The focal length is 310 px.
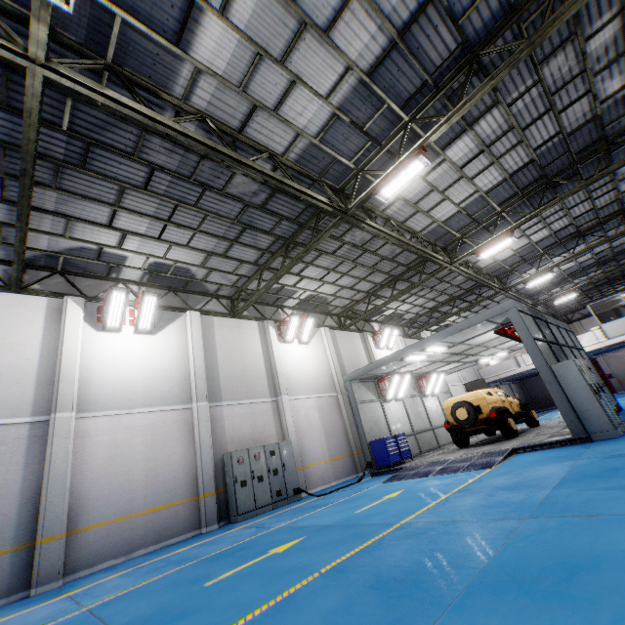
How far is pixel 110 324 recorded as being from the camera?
1091cm

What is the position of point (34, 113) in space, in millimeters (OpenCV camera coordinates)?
(-5018, -3590, 5645)

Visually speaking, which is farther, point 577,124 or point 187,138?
point 577,124

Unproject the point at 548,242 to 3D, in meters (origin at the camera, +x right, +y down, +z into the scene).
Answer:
(13.55, -4.01, 17.95)

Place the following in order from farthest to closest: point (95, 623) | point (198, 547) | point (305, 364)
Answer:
point (305, 364) → point (198, 547) → point (95, 623)

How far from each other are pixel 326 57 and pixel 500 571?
9206 millimetres

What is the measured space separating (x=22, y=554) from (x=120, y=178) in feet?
31.6

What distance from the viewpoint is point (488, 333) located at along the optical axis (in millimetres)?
13047

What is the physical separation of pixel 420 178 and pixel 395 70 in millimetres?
3935

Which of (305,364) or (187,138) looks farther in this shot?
(305,364)

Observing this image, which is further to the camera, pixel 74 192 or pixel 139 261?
pixel 139 261

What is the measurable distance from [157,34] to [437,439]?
64.6 ft

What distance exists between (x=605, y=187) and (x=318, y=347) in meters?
15.4

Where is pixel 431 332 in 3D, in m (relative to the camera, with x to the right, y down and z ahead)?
(10.73, 1.81, 28.27)

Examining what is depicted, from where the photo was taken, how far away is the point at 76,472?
8805 mm

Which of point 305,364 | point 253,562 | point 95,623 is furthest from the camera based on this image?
point 305,364

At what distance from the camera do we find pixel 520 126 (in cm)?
995

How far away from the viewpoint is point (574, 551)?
3.04 metres

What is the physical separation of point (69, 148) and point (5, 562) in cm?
983

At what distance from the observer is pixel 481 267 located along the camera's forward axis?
1888cm

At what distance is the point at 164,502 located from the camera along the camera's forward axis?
980 centimetres

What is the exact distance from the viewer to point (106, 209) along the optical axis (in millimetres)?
9188

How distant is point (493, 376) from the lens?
29.6 m
